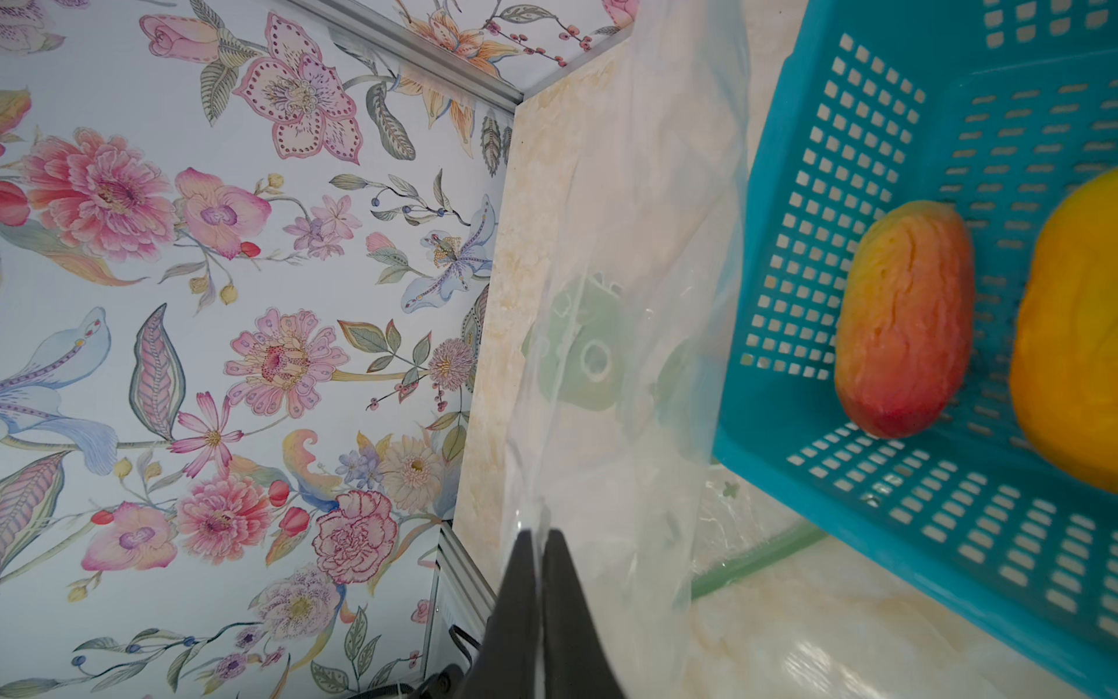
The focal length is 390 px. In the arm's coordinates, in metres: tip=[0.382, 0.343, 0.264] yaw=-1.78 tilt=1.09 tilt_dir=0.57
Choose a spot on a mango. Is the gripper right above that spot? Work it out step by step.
Mango: at (902, 343)
Where the gripper would land: (800, 501)
Gap right in the image ≈ 0.036 m
Gap up in the image ≈ 0.067 m
Image right, in the arm's axes = (cos(yaw), sin(yaw)) = (cos(-1.78), sin(-1.78)) = (-0.208, -0.978)
Image up, in the arm's axes = (-sin(yaw), cos(yaw)) = (0.978, -0.208)
Move = gap right × image right + gap up × image up = 0.036 × (-0.208, -0.978) + 0.067 × (0.978, -0.208) = (0.058, -0.049) m
Goal = tip + move = (0.382, 0.343) + (0.058, -0.049) = (0.440, 0.294) m
Length of the move = √(0.058² + (-0.049)²) = 0.076 m
Lined up (within 0.02 m)? 0.076 ≥ 0.02, so no
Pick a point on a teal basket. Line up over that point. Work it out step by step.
Teal basket: at (949, 100)
Where the gripper would land: (800, 501)
Gap right in the image ≈ 0.066 m
Gap up in the image ≈ 0.200 m
Image right, in the arm's axes = (cos(yaw), sin(yaw)) = (cos(-1.78), sin(-1.78)) = (-0.208, -0.978)
Image up, in the arm's axes = (-sin(yaw), cos(yaw)) = (0.978, -0.208)
Move = gap right × image right + gap up × image up = 0.066 × (-0.208, -0.978) + 0.200 × (0.978, -0.208) = (0.182, -0.106) m
Goal = tip + move = (0.382, 0.343) + (0.182, -0.106) = (0.564, 0.237) m
Length of the move = √(0.182² + (-0.106)²) = 0.211 m
Lined up already (within 0.02 m)? 0.211 ≥ 0.02, so no
